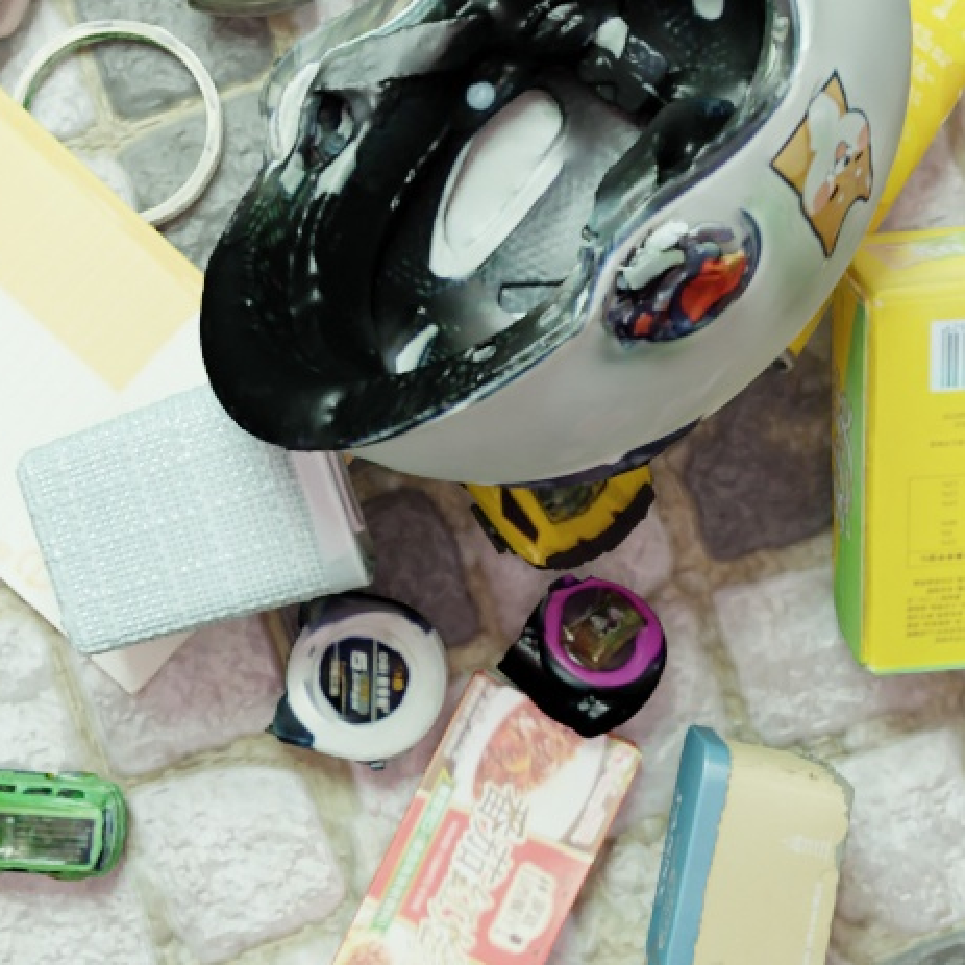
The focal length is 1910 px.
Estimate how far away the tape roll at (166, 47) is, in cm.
77.6
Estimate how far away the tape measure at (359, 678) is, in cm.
75.5
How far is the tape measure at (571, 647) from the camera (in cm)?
74.3
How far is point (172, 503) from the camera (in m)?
0.675
